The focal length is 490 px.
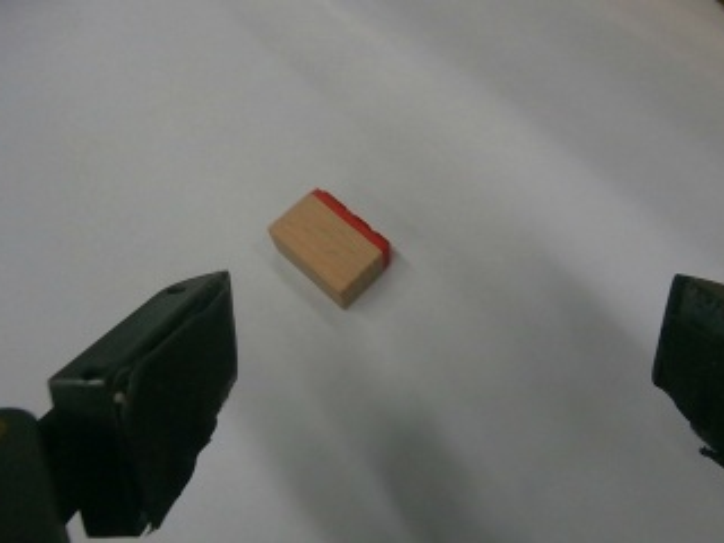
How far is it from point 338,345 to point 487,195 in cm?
8.0

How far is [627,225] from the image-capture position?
0.18 metres

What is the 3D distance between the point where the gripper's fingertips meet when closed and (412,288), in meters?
0.06

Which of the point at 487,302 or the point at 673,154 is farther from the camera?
the point at 673,154

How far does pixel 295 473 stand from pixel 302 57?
176 millimetres

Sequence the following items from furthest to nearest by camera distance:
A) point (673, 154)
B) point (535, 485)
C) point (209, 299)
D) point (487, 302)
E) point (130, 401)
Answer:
point (673, 154), point (487, 302), point (535, 485), point (209, 299), point (130, 401)

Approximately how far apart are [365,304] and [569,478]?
3.28 inches

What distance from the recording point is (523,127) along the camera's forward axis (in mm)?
200

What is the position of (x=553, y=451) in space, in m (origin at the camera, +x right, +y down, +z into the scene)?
(0.058, 0.055, 0.145)

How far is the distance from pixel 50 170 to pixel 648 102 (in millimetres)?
249

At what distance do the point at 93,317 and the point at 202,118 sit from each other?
9.2cm

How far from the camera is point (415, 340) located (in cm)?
16.4

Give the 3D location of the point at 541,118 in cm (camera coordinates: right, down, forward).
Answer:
(7.6, -6.4, 20.1)

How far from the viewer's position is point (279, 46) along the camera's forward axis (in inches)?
9.04

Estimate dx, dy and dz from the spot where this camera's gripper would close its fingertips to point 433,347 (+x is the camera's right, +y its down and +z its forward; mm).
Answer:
(7, 19, 51)

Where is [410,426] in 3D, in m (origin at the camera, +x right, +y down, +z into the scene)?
(0.015, 0.048, 0.152)

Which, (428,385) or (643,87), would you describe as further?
(643,87)

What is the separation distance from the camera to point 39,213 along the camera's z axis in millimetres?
195

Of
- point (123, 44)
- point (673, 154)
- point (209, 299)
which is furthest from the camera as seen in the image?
point (123, 44)

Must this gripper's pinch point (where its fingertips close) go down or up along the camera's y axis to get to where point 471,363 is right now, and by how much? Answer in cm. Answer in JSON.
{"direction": "down", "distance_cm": 2.4}

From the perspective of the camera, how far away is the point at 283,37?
0.761ft

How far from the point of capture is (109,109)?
0.713 ft

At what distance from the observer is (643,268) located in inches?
6.64

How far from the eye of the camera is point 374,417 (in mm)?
154

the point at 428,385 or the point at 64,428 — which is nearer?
the point at 64,428

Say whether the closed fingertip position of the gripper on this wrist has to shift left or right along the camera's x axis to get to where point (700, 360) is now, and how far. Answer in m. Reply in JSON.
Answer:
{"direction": "right", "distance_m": 0.039}
